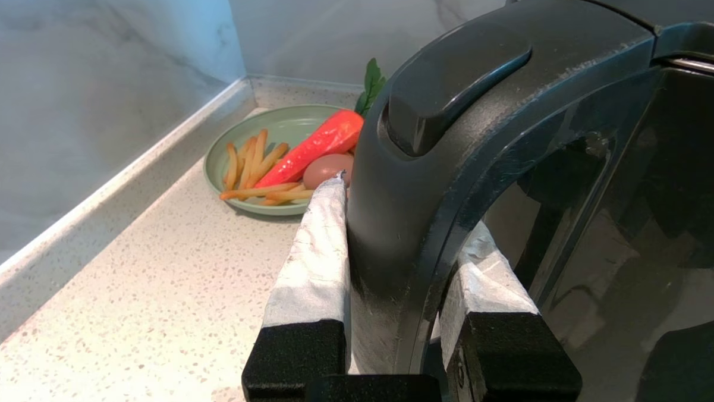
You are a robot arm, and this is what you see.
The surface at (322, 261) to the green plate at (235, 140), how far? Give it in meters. ~0.419 m
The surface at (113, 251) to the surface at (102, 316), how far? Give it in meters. ~0.077 m
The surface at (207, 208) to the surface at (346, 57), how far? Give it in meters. ~0.237 m
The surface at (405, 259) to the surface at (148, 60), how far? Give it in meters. ~0.431 m
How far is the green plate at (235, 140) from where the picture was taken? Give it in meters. That's 0.483 m.
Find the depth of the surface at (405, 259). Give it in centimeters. Depth: 9.1 cm.
